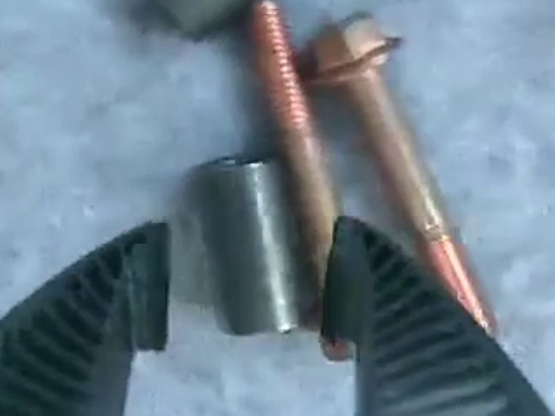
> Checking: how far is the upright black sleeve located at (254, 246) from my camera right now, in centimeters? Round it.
Its depth is about 16 cm.
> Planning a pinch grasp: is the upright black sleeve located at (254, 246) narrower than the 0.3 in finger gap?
no
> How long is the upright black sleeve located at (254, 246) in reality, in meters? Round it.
Roughly 0.04 m.
